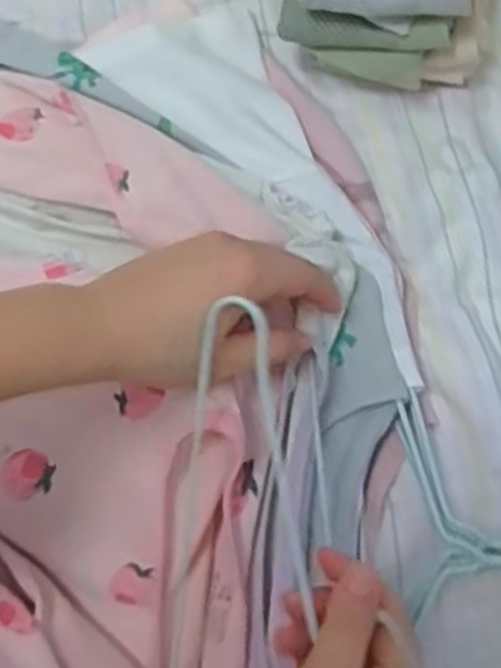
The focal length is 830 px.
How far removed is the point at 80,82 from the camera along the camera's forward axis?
49.4 centimetres

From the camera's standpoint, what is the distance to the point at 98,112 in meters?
0.467

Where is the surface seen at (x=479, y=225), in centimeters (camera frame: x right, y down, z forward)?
(13.9, -6.7, 49.8)

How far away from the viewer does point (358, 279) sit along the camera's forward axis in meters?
0.474

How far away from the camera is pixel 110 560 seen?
47.5 centimetres

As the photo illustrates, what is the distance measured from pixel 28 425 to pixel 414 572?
8.94 inches

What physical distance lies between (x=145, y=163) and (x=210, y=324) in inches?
5.13

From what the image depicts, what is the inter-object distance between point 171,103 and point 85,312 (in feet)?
0.606

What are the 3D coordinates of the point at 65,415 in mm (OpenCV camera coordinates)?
(-104, 42, 496)

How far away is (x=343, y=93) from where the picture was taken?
509mm

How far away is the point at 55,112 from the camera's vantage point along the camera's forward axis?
486 mm

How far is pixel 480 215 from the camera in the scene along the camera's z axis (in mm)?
498

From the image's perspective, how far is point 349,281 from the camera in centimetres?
46.8

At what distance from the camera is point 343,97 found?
51.0 centimetres

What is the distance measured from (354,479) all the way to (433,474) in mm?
50

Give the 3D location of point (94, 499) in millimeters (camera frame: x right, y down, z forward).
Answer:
(-83, 85, 483)
